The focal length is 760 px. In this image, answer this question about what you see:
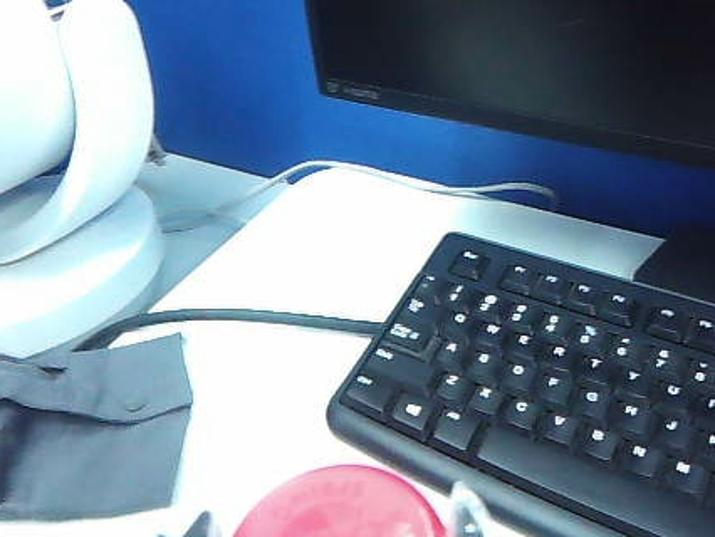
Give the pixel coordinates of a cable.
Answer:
(242, 316)

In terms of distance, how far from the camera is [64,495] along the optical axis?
1.243 ft

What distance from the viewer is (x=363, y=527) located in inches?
3.89

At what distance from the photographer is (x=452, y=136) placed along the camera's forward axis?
0.57m

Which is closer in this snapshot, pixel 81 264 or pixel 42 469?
pixel 42 469

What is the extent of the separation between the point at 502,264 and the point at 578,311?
5.6 cm

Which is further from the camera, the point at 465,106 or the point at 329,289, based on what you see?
the point at 329,289

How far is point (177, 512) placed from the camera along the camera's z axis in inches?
14.76

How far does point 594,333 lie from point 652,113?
12.4 cm

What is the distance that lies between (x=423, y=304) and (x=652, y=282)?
5.57 inches

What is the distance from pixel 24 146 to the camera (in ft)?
1.54

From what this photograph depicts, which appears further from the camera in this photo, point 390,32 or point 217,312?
point 217,312

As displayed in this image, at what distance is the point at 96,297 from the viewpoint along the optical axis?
0.53 m

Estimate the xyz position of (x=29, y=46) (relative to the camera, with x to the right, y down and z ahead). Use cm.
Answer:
(-18.5, -12.6, 43.9)

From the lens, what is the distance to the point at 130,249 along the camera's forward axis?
557 millimetres

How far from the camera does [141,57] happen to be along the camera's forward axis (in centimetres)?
49.5

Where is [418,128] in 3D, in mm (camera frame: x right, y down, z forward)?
(47, -108, 579)

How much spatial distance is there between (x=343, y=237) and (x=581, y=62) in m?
0.25

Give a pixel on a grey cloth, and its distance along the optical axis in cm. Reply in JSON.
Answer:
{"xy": [10, 430], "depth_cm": 39.2}
